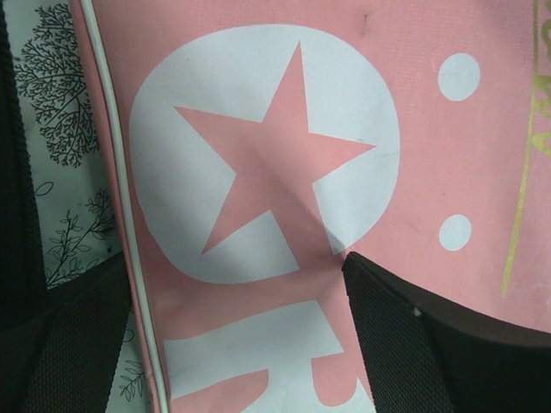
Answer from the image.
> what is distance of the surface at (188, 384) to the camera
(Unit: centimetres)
~14.6 centimetres
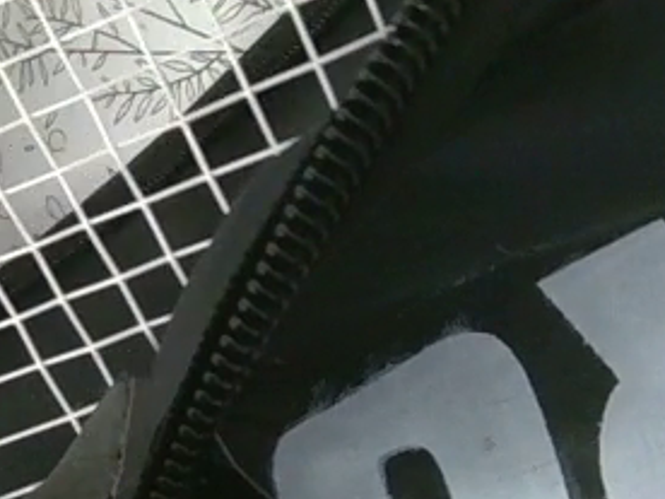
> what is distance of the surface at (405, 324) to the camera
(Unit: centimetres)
~25.5 centimetres
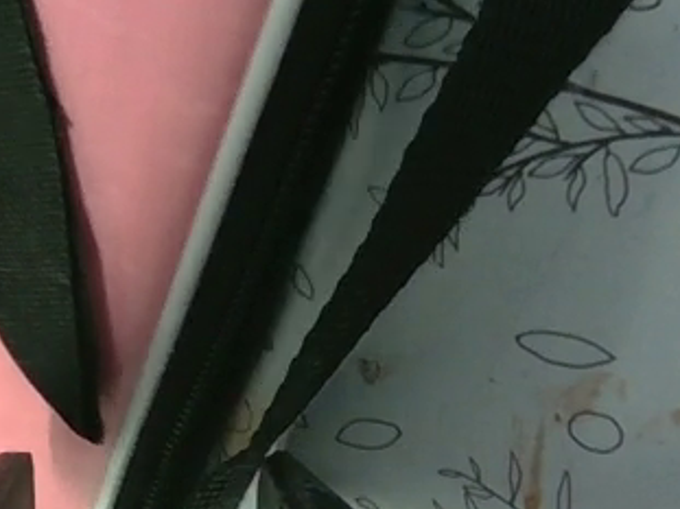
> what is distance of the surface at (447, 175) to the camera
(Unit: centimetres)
~12.0 centimetres
